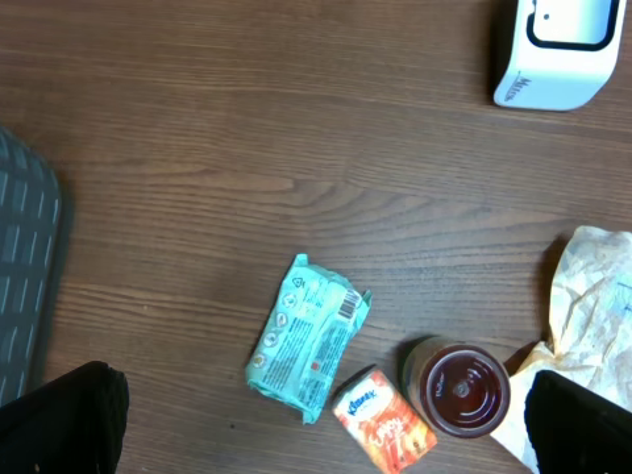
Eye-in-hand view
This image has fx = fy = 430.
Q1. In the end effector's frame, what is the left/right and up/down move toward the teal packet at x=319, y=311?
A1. 0.3 cm left, 14.6 cm down.

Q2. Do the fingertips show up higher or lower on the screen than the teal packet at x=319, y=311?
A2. Lower.

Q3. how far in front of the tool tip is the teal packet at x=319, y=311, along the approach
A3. 23.1 cm.

